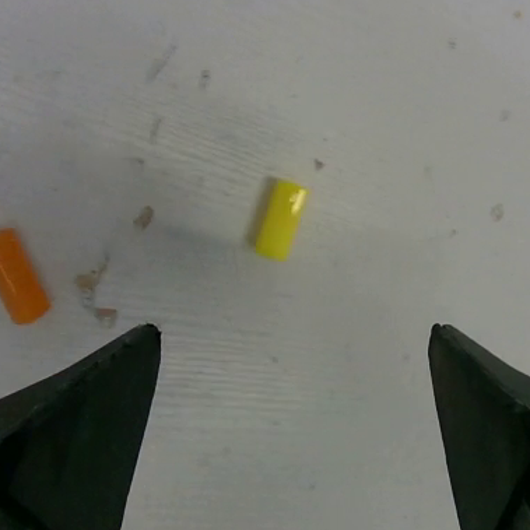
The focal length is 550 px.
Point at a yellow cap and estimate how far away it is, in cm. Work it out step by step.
Location: (287, 196)
Opposite edges: (269, 257), (293, 182)
Apparent size = √((293 − 269)² + (257 − 182)²) = 79 px
True size ≈ 3.1 cm
Distance = focal length × true size ÷ apparent size = 550 × 3.1 ÷ 79 = 21.6 cm
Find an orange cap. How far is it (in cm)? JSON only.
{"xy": [7, 263], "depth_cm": 17.5}
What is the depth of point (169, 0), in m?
0.18
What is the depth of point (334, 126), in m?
0.22
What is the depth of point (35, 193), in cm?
17.9
